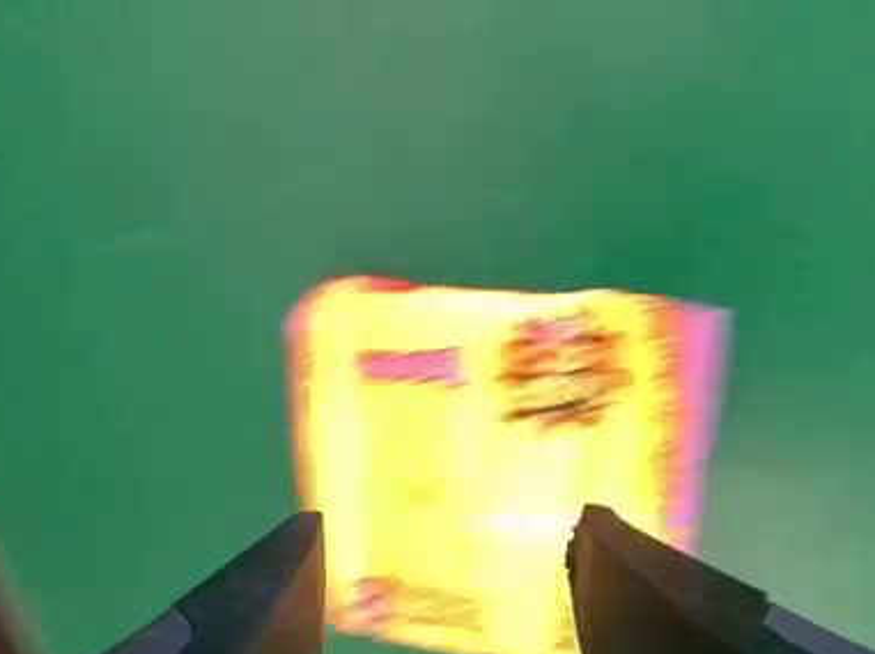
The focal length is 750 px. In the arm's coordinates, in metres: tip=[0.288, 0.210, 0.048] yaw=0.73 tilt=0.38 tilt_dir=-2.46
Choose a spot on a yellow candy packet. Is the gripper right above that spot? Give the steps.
Yellow candy packet: at (497, 409)
Where the gripper would land: (516, 448)
Gap right in the picture ≈ -0.005 m
Gap up in the picture ≈ 0.007 m
Picture right, in the arm's axes = (cos(yaw), sin(yaw)) = (cos(0.73), sin(0.73)) = (0.745, 0.667)
Picture up, in the arm's axes = (-sin(yaw), cos(yaw)) = (-0.667, 0.745)
Move = gap right · picture right + gap up · picture up = -0.005 · (0.745, 0.667) + 0.007 · (-0.667, 0.745) = (-0.008, 0.002) m
New position = tip + move = (0.288, 0.210) + (-0.008, 0.002) = (0.280, 0.212) m
Length of the move = √((-0.008)² + 0.002²) = 0.008 m
Lined up (within 0.02 m)? 0.008 < 0.02, so yes
